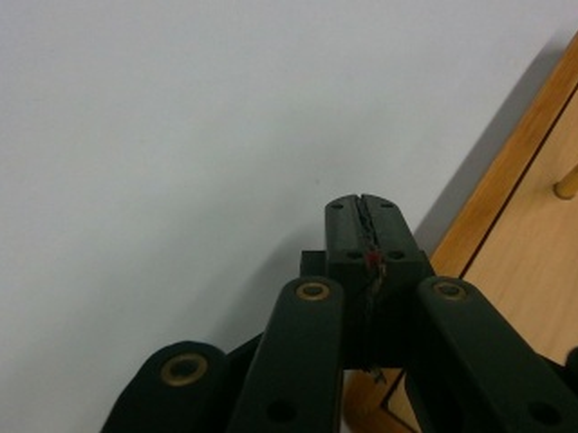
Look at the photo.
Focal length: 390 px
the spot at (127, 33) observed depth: 18.0 centimeters
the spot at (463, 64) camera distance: 15.7 centimeters
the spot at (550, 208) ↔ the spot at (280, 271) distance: 8.5 centimeters
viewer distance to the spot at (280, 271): 12.9 centimeters
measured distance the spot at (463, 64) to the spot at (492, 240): 8.8 centimeters
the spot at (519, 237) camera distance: 10.7 centimeters
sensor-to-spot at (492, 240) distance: 10.7 centimeters
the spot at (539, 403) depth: 4.2 centimeters
